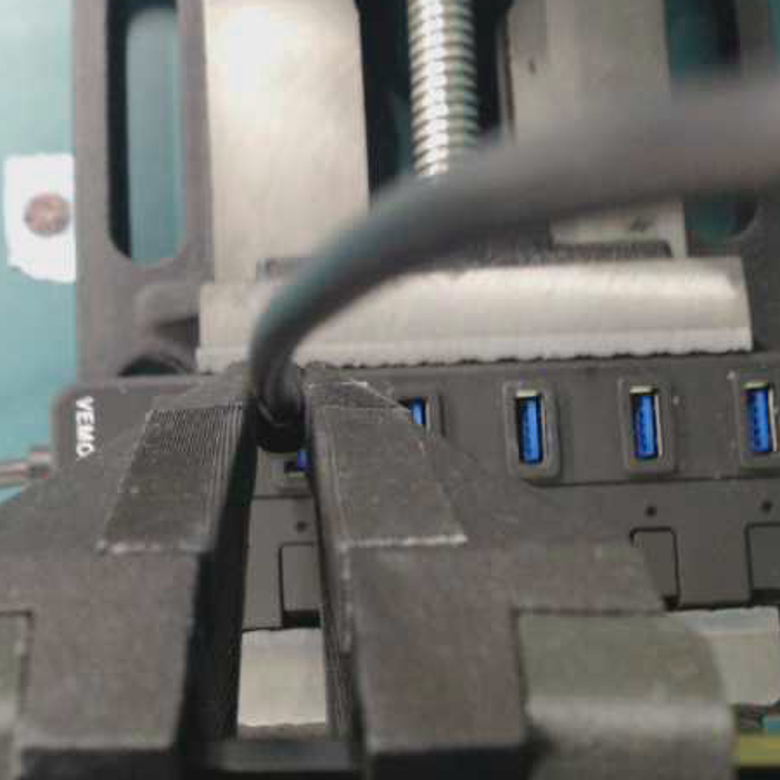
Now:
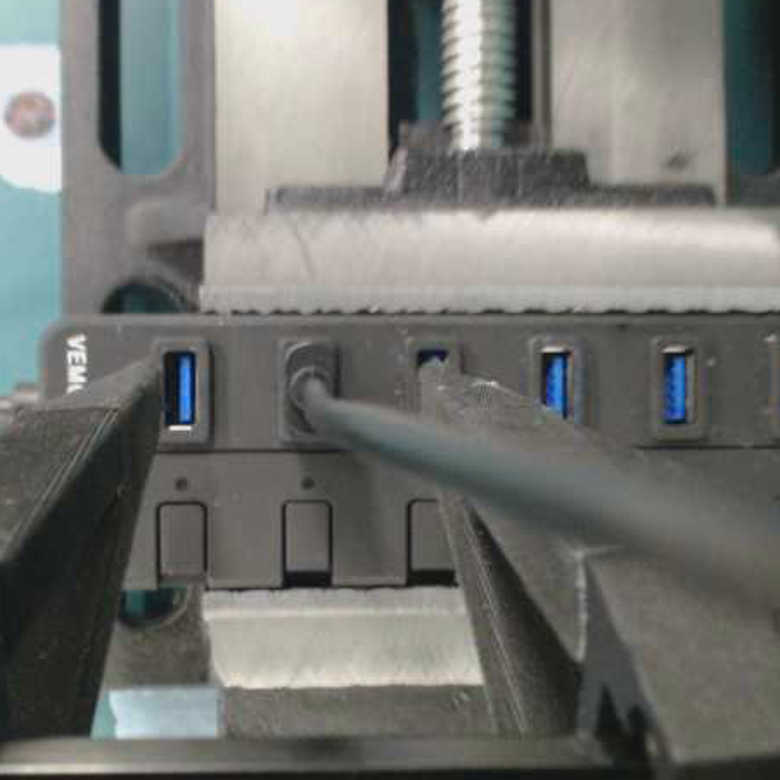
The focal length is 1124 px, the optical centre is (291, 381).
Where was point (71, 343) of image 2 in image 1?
[80, 404]
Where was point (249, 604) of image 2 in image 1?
[253, 644]
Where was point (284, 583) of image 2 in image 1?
[283, 623]
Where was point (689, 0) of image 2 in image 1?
[640, 80]
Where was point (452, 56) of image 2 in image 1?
[422, 137]
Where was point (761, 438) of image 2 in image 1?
[730, 469]
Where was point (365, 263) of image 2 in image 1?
[348, 323]
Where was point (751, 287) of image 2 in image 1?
[709, 330]
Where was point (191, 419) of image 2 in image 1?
hidden
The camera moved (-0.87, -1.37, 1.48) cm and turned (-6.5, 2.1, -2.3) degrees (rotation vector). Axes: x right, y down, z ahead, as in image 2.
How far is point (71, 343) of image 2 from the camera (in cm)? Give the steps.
Match in image 1: (80, 404)
Lens distortion: small
With the camera's turn undone = (80, 404) rotated by (6.5, -2.1, 2.3) degrees = (38, 266)
Disparity in y = 266 − 343 = -77 px
Pixels from centre = 266 − 381 = -115 px
Depth = (focal length × move down − pixels from centre × move ahead) ÷ disparity = (1124 × (-1.37) − (-115) × 1.48) ÷ (-77) = (-1539.88 − (-170.2)) ÷ (-77) = -1369.68 ÷ (-77) = 17.8 cm
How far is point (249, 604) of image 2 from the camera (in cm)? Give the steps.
Match in image 1: (253, 644)
Lens distortion: small
With the camera's turn undone = (253, 644) rotated by (6.5, -2.1, 2.3) degrees = (205, 510)
Disparity in y = 510 − 604 = -94 px
Pixels from centre = 510 − 381 = 129 px
Depth = (focal length × move down − pixels from centre × move ahead) ÷ disparity = (1124 × (-1.37) − 129 × 1.48) ÷ (-94) = (-1539.88 − 190.92) ÷ (-94) = -1730.8 ÷ (-94) = 18.4 cm
